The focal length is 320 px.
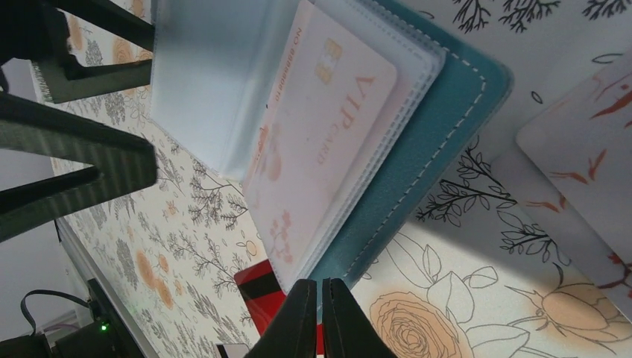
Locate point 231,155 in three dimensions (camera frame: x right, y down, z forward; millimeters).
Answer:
(-39, -12, 145)

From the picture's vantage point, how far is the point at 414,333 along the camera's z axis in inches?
4.66

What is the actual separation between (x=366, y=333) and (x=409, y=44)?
0.203 feet

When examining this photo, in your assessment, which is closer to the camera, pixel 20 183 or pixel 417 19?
pixel 417 19

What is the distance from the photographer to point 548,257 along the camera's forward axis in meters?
0.084

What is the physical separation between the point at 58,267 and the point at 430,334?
2.641ft

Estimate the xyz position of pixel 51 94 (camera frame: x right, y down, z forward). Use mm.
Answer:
(-135, -44, 161)

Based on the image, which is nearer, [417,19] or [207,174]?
[417,19]

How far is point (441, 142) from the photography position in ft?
0.241

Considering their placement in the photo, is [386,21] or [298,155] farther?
[298,155]

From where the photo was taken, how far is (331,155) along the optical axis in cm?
9.5

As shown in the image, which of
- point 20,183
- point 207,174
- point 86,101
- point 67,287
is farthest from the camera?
point 67,287

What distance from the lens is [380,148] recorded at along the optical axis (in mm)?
80

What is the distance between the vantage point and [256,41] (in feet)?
0.388

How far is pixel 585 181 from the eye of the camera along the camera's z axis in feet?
0.241

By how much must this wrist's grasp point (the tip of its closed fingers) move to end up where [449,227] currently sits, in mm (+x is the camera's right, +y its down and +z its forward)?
(39, -20, 5)

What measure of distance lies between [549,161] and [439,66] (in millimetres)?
37

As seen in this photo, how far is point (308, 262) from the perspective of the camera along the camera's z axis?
108mm

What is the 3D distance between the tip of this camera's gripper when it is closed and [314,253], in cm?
1.5

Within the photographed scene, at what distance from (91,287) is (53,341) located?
8.0 cm

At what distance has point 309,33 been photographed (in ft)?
0.328

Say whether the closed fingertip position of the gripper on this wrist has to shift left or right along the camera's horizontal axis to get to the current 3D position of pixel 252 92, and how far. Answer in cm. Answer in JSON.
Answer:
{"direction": "left", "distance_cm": 2.8}

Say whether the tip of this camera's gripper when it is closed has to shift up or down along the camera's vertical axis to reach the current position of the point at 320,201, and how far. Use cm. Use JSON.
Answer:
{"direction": "up", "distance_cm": 2.8}

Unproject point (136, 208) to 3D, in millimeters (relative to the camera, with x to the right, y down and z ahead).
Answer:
(-166, 24, 293)

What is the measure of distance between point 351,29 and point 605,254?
83 mm

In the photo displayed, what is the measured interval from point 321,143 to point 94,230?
460 mm

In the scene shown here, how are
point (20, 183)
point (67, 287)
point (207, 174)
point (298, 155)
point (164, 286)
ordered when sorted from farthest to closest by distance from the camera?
point (67, 287)
point (20, 183)
point (164, 286)
point (207, 174)
point (298, 155)
